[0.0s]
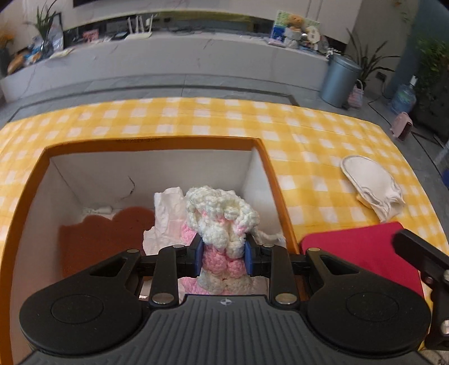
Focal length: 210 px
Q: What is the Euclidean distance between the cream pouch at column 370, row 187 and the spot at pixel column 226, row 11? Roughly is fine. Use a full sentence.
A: distance from the cream pouch at column 370, row 187 to the spot at pixel column 226, row 11 is roughly 1671 mm
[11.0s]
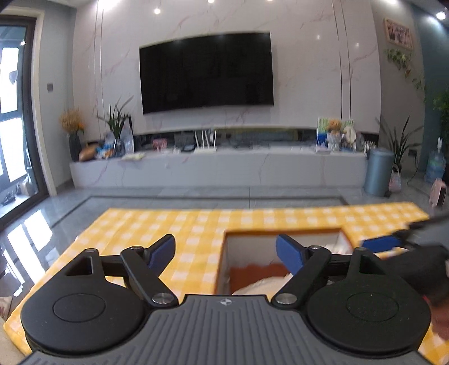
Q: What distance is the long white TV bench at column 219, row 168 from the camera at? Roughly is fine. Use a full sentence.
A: The depth of the long white TV bench at column 219, row 168 is 1788 mm.
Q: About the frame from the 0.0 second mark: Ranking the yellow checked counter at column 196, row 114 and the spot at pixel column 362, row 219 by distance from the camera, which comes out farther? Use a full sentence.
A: Of the yellow checked counter at column 196, row 114 and the spot at pixel column 362, row 219, the one farther from the camera is the yellow checked counter at column 196, row 114.
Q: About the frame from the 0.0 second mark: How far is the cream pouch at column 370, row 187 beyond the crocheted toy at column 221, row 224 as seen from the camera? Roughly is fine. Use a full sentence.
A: The additional distance from the camera to the cream pouch at column 370, row 187, beyond the crocheted toy at column 221, row 224, is 177 mm.
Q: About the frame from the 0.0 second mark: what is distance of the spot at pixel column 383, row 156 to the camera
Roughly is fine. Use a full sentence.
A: The spot at pixel column 383, row 156 is at a depth of 403 mm.
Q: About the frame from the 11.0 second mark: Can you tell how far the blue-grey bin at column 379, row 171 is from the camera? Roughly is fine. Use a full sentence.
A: The camera depth at the blue-grey bin at column 379, row 171 is 1428 mm.
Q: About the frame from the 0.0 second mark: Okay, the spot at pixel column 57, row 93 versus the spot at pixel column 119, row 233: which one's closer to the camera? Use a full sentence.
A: Weighing the spot at pixel column 57, row 93 against the spot at pixel column 119, row 233 for camera distance, the nearer is the spot at pixel column 119, row 233.
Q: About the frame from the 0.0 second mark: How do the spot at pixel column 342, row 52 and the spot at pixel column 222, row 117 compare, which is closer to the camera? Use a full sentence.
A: Comparing the spot at pixel column 342, row 52 with the spot at pixel column 222, row 117, the nearer to the camera is the spot at pixel column 222, row 117.
